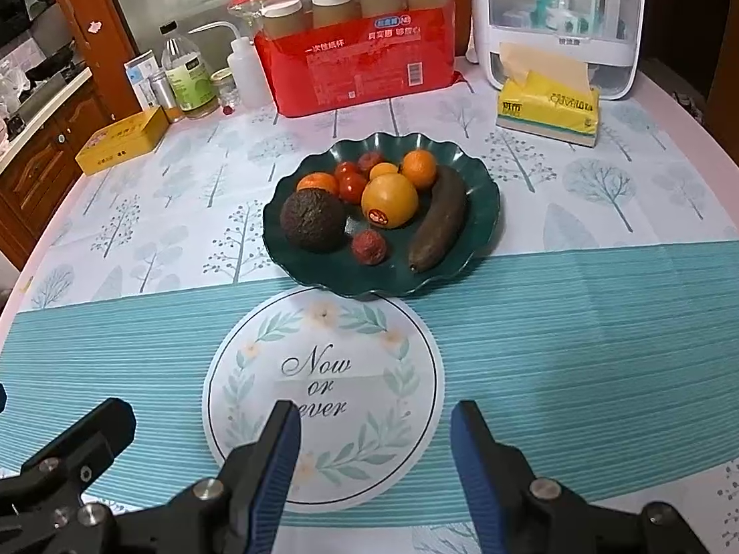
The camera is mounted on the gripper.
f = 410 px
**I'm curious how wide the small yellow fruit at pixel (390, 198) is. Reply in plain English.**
Roughly 0.054 m.

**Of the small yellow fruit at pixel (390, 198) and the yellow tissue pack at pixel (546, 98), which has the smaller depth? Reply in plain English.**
Should be the small yellow fruit.

